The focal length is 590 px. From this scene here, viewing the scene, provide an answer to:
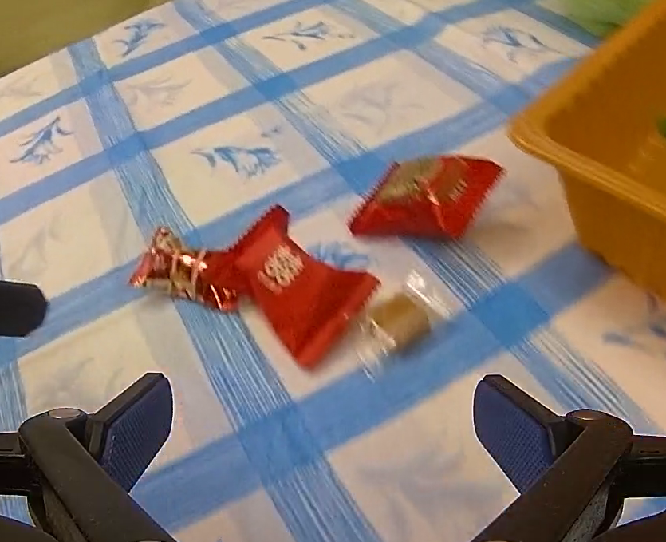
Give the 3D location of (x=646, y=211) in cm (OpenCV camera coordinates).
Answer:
(11.2, -2.0, 19.2)

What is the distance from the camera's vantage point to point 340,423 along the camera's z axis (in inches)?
9.06

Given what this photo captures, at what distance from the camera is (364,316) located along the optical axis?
262mm

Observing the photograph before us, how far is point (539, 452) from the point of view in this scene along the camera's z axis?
0.324 feet

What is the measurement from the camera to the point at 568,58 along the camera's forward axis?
377 mm

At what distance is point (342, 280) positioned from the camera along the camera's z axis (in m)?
0.252

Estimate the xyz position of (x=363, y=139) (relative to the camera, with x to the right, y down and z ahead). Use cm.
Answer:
(1.8, -7.8, 34.9)

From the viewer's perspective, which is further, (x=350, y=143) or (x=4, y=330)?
(x=350, y=143)

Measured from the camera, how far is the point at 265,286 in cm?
25.3

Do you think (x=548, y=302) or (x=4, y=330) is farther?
(x=548, y=302)

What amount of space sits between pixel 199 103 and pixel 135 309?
18.1 centimetres

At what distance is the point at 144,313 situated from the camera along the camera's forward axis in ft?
0.918

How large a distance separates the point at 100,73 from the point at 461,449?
1.365 feet

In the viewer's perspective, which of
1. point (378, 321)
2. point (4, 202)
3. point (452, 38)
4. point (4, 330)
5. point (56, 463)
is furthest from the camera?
point (452, 38)

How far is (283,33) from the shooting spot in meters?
0.458

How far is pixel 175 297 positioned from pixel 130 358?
3.9 cm

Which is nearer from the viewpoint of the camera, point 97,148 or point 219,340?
point 219,340

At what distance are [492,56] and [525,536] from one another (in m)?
0.385

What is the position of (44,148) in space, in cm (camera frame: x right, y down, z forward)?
(-21.1, -8.8, 39.4)

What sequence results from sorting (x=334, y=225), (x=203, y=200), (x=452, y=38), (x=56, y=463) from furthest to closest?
(x=452, y=38) > (x=203, y=200) > (x=334, y=225) > (x=56, y=463)

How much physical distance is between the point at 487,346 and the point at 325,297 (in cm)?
7.1

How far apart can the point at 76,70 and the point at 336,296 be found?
0.366 meters

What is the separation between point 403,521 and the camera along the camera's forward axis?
0.200 metres
